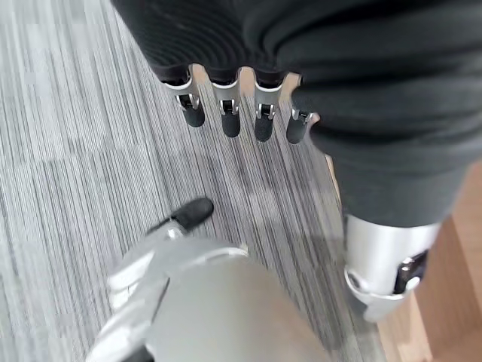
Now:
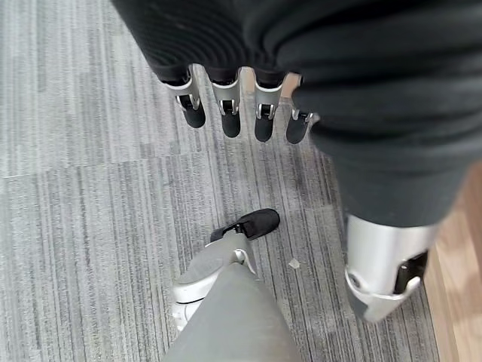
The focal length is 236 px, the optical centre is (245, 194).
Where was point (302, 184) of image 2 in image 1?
[244, 172]
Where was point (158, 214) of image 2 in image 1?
[95, 213]
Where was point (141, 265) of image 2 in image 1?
[80, 270]
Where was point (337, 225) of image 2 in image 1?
[278, 207]
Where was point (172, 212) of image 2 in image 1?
[112, 210]
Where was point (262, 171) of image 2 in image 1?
[204, 161]
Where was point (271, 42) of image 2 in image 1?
on the gripper
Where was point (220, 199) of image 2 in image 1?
[163, 192]
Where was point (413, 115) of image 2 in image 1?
on the gripper
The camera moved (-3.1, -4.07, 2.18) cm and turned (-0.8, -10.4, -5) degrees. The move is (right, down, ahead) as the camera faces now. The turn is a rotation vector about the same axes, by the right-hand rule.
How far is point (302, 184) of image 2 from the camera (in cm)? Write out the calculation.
In image 1: (244, 172)
Lens distortion: small
Corrected for the turn = (244, 172) rotated by (0.8, 10.4, 5) degrees = (289, 170)
Disparity in y = 170 - 184 = -14 px
Pixels from centre = 170 - 194 = -24 px
Depth = (focal length * move down - pixels from centre * move ahead) / disparity = (236 * (-4.07) - (-24) * 2.18) / (-14) = (-960.52 - (-52.32)) / (-14) = -908.2 / (-14) = 64.9 cm
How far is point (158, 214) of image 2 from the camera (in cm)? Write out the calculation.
In image 1: (95, 213)
Lens distortion: small
Corrected for the turn = (95, 213) rotated by (0.8, 10.4, 5) degrees = (149, 198)
Disparity in y = 198 - 214 = -16 px
Pixels from centre = 198 - 194 = 4 px
Depth = (focal length * move down - pixels from centre * move ahead) / disparity = (236 * (-4.07) - 4 * 2.18) / (-16) = (-960.52 - 8.72) / (-16) = -969.24 / (-16) = 60.6 cm
